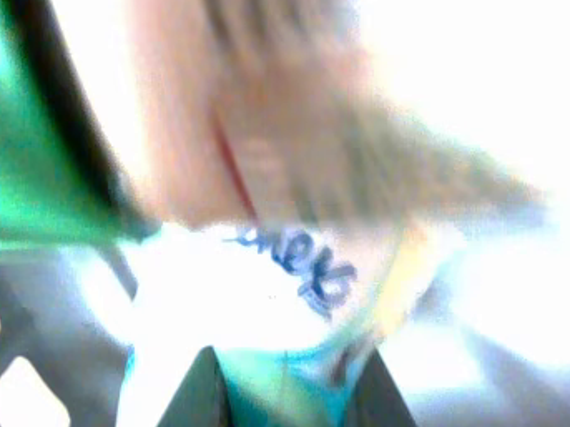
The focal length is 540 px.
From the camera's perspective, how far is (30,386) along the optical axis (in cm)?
12.3

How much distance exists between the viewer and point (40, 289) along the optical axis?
129mm

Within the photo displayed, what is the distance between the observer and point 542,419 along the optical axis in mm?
130

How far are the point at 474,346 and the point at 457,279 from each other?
0.73 inches

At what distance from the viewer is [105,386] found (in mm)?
144

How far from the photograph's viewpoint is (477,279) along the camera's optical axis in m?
0.123

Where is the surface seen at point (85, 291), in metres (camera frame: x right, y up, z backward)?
(-0.050, -0.019, -0.134)

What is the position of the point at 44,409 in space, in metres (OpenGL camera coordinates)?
(-0.056, -0.045, -0.125)

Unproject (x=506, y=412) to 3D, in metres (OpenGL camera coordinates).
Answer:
(0.053, -0.047, -0.133)

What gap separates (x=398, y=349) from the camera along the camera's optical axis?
13.3cm

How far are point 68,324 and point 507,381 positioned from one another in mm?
108

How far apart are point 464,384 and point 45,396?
99mm

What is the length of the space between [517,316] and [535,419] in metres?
0.026

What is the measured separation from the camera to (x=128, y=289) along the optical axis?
0.439 ft

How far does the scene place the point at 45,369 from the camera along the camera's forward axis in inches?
5.02

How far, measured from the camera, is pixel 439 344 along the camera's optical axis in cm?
13.1
